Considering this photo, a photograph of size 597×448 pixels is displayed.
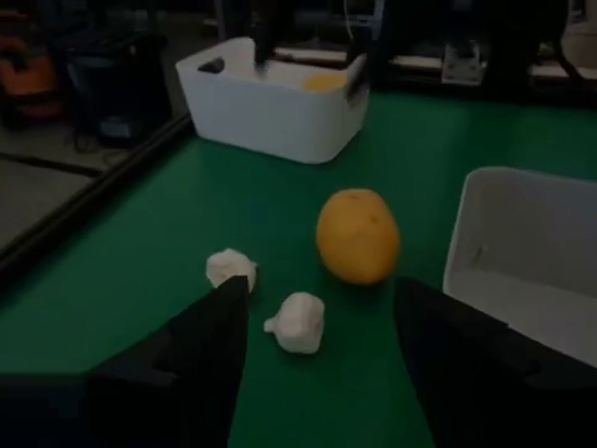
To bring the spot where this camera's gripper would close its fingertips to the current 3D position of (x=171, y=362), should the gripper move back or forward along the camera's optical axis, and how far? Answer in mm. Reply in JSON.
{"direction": "back", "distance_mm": 49}

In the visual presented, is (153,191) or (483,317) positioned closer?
(483,317)

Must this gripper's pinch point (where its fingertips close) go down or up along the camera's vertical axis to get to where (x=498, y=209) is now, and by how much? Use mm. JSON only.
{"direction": "up", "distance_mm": 29}

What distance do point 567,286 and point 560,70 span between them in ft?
1.325

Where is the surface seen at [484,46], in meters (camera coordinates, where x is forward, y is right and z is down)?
(0.541, 0.248, -0.236)

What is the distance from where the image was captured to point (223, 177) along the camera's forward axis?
0.417 m

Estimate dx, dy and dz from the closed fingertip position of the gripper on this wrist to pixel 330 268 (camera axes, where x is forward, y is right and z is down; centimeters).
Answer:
(17.0, 1.4, 1.1)

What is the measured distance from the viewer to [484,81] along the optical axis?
53.9 centimetres

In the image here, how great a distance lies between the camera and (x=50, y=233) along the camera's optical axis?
33.0 cm

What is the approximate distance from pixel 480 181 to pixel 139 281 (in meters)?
0.253

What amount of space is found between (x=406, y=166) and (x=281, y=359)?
0.842 ft

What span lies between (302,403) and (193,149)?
1.066 ft

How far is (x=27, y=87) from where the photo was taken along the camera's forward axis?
2.329 m

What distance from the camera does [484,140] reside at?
0.461 m

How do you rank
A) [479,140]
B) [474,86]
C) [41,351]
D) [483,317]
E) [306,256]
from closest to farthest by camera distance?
[483,317] → [41,351] → [306,256] → [479,140] → [474,86]

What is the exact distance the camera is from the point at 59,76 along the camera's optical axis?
223.3cm

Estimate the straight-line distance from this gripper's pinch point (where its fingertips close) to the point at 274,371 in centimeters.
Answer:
15.5

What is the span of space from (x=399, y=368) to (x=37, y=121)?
2.963 metres

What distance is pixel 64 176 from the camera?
201.3 cm

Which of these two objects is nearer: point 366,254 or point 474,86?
point 366,254

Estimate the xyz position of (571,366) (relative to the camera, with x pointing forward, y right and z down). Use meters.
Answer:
(0.062, 0.042, 0.022)

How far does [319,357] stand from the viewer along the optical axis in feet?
0.826

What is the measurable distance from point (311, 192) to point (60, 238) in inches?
8.92

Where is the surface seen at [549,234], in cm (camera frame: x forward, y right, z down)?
(26.5, 16.4, 0.7)

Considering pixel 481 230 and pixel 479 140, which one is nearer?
pixel 481 230

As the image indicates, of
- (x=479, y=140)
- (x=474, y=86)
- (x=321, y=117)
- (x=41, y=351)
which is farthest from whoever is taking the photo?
(x=474, y=86)

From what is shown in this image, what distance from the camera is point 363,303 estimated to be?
28.5cm
